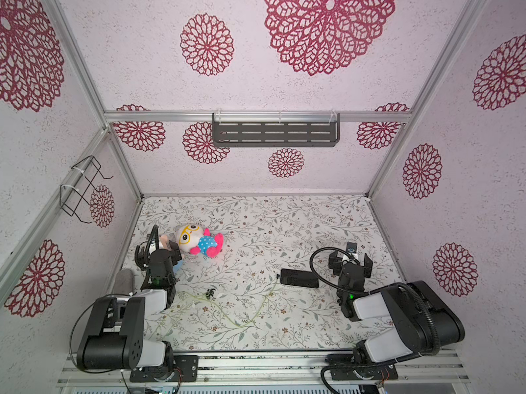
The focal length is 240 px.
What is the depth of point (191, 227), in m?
1.011
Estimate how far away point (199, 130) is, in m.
1.012
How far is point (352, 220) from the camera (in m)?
1.141
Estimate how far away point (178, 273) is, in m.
0.963
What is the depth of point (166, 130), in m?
1.010
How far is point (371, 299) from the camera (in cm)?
61.4
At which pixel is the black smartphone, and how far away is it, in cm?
(287, 274), 95.8 cm
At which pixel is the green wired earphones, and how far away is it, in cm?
(210, 294), 90.0 cm
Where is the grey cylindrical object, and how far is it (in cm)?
(123, 283), 89.9 cm
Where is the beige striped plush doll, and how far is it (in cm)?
(165, 240), 99.4 cm
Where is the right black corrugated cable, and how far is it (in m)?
(418, 295), 0.510 m
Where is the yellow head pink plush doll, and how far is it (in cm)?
(192, 238), 99.0 cm
